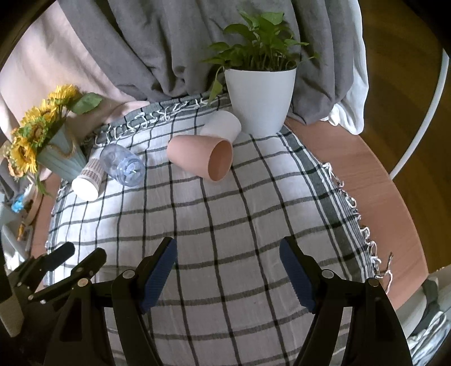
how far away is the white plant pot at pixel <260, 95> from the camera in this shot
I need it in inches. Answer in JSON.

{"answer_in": 10.4}

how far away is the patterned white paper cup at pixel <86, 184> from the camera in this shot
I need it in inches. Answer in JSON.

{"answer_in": 11.0}

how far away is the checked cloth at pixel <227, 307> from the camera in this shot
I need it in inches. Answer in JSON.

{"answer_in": 7.5}

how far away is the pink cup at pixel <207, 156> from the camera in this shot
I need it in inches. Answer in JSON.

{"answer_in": 9.7}

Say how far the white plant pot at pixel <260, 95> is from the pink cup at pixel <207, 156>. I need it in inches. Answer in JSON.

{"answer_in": 5.8}

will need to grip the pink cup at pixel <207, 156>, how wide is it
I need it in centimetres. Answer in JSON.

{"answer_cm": 6.6}

